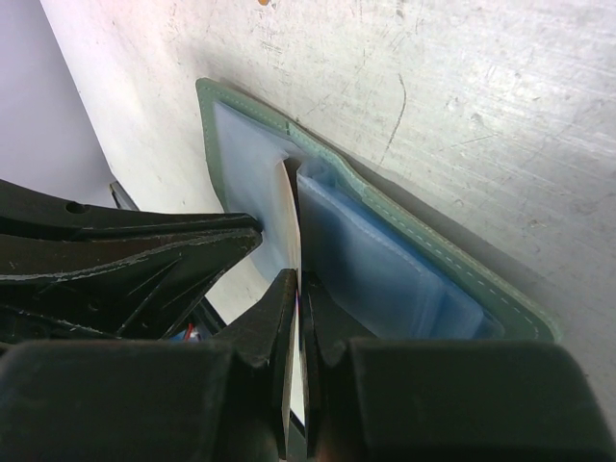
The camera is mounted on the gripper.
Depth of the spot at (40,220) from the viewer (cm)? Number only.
15.3

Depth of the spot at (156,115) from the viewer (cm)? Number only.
26.6

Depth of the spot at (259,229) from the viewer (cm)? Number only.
18.8

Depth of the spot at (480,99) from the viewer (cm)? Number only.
7.7

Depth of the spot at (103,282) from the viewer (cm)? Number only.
16.4

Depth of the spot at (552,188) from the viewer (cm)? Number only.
7.3

